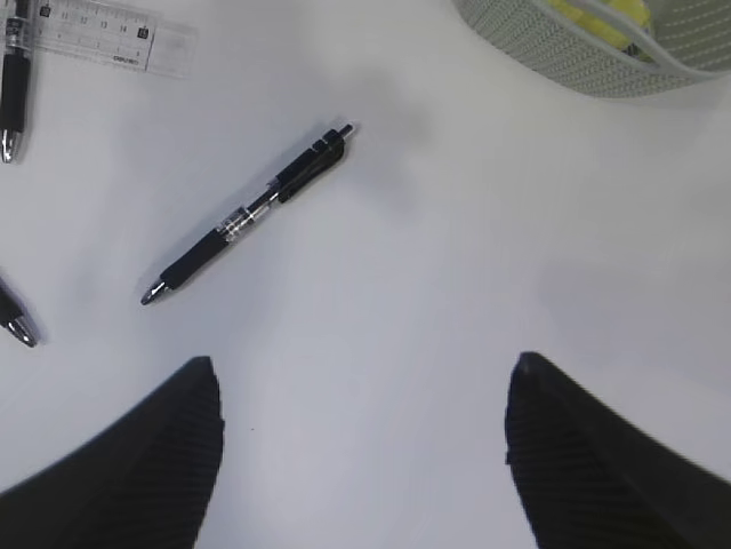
Compute the lateral displacement of the pen located at [246, 213] from the center of the fingertips. Give it in mm. -> Should be 59 mm left.
How far forward until the jaws are level with the pen located at [246, 213] in mm? -> Roughly 187 mm.
